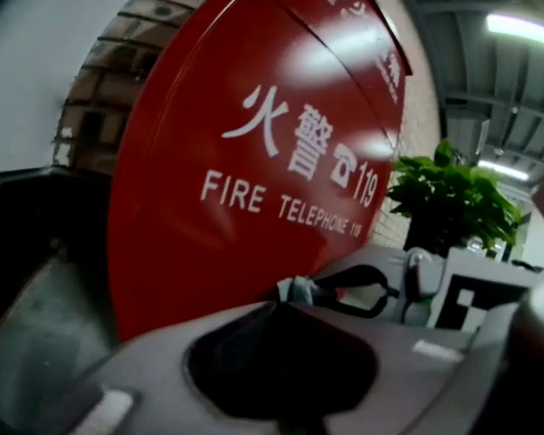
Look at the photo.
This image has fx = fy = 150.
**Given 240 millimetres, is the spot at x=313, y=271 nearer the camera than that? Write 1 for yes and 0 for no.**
1

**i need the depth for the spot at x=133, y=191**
It's 68 millimetres away.

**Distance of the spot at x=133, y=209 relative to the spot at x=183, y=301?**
That's roughly 76 millimetres.

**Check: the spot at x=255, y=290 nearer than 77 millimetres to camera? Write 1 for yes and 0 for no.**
0

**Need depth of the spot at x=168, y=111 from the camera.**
Maybe 66 millimetres.

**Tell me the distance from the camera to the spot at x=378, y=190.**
Depth: 226 millimetres.

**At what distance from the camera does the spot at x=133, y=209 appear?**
I'd estimate 70 millimetres.

